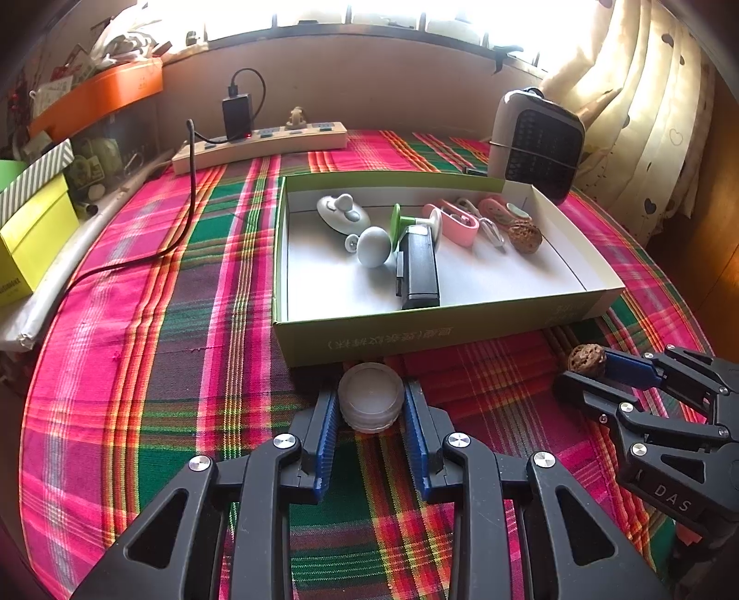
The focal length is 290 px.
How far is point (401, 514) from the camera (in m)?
0.095
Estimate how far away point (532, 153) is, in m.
0.235
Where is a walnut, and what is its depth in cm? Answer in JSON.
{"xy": [524, 236], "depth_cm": 19.9}
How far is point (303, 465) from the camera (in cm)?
7.2
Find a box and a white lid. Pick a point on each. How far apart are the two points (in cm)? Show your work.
Box: pixel (342, 323), depth ~ 11.3 cm
White lid: pixel (370, 390), depth ~ 11.3 cm
Offset across the image ~ 3.0 cm
Depth offset = 11.3 - 11.3 = 0.0 cm
Distance = sqrt(offset across the image**2 + depth offset**2) = sqrt(3.0**2 + 0.0**2) = 3.0 cm
